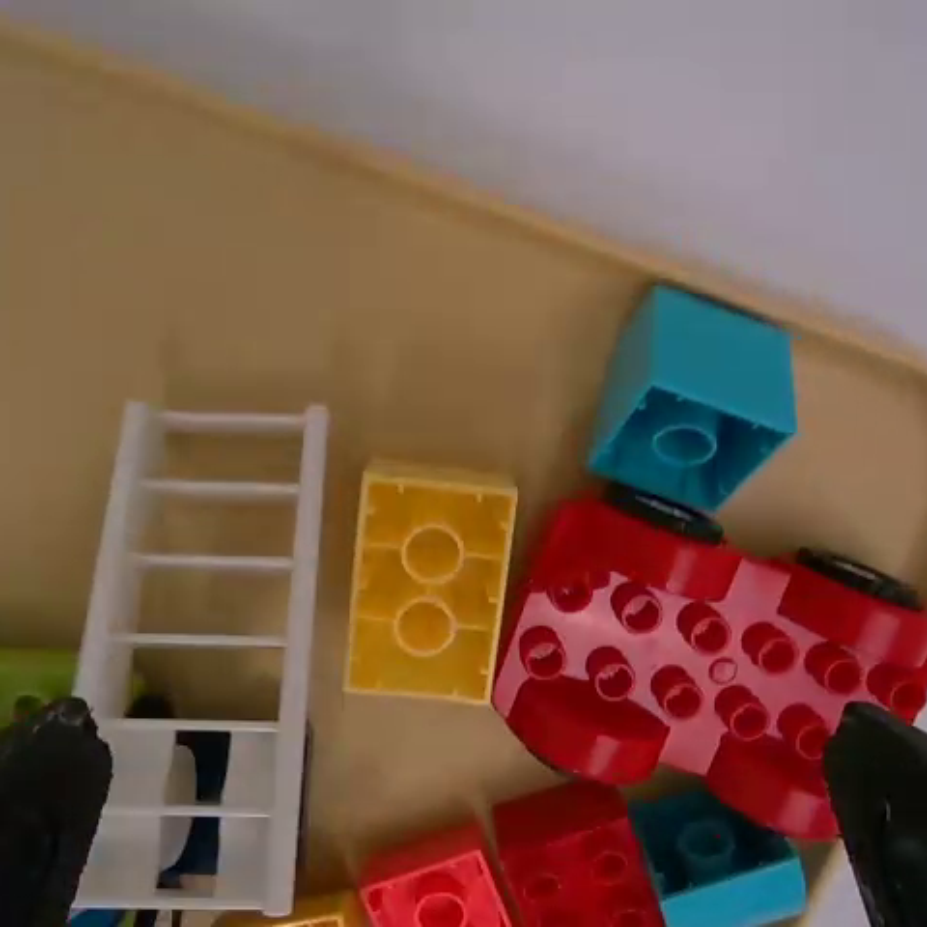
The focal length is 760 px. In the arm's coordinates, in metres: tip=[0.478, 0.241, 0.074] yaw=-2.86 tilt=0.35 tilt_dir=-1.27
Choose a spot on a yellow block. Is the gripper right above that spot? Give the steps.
Yellow block: pixel (427, 586)
Where the gripper would land: (464, 595)
Offset right in the picture: about -0.008 m
Offset up in the picture: about 0.001 m
Picture right, in the arm's axes = (cos(yaw), sin(yaw)) = (cos(-2.86), sin(-2.86)) = (-0.961, -0.278)
Picture up, in the arm's axes = (-sin(yaw), cos(yaw)) = (0.278, -0.961)
Move = offset right * picture right + offset up * picture up = -0.008 * (-0.961, -0.278) + 0.001 * (0.278, -0.961) = (0.008, 0.001) m
New position = tip + move = (0.478, 0.241) + (0.008, 0.001) = (0.486, 0.242) m
Length of the move = sqrt(0.008^2 + 0.001^2) = 0.008 m
Lined up (within 0.02 m)? 0.008 < 0.02, so yes
